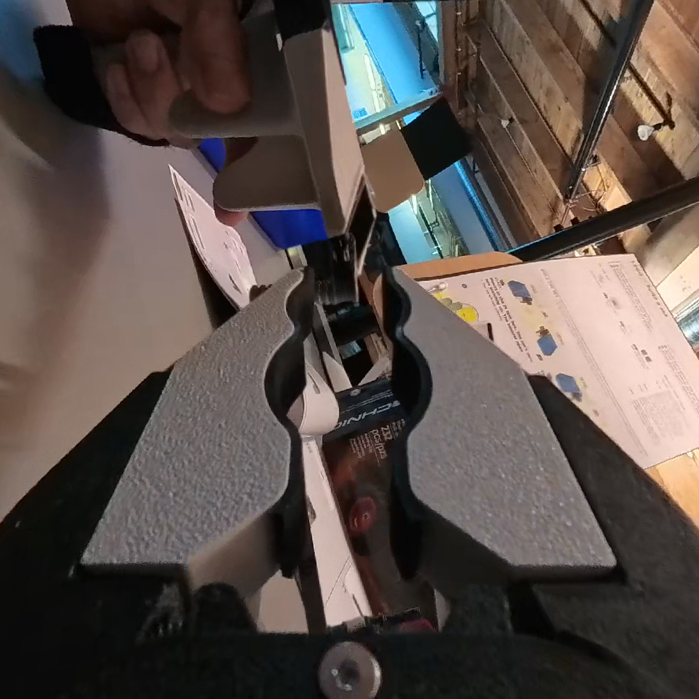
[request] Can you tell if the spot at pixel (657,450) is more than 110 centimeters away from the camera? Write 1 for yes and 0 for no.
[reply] 0
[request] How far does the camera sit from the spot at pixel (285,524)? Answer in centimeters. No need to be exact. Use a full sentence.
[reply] Relative to the camera, the spot at pixel (285,524) sits at a depth of 7 centimeters.
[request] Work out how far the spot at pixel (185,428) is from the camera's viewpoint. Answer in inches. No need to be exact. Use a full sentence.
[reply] From the lens, the spot at pixel (185,428) is about 3 inches away.
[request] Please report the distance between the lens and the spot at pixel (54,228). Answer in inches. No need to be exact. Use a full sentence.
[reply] The distance between the lens and the spot at pixel (54,228) is 7 inches.
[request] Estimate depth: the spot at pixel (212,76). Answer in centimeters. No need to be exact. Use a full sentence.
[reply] The distance between the lens and the spot at pixel (212,76) is 17 centimeters.
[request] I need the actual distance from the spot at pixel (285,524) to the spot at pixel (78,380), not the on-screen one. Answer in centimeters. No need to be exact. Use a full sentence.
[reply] The spot at pixel (285,524) and the spot at pixel (78,380) are 12 centimeters apart.
